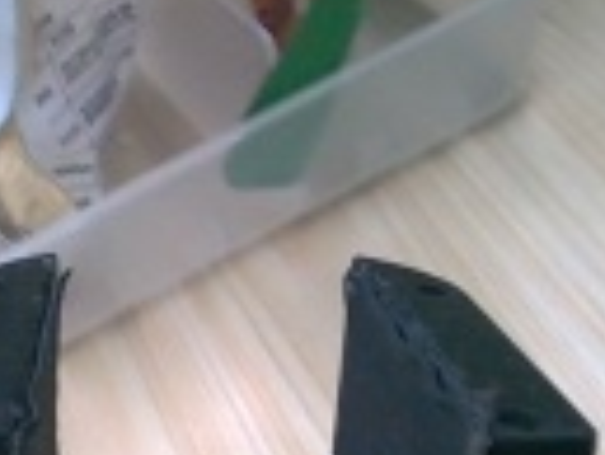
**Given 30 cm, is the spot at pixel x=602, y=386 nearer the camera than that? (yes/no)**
yes

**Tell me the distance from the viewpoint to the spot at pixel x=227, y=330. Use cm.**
26.9

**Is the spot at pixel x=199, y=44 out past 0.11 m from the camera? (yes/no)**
yes

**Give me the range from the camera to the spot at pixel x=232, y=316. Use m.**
0.272

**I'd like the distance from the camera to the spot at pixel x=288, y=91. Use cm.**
24.5

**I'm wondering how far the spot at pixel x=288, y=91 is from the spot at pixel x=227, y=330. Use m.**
0.066

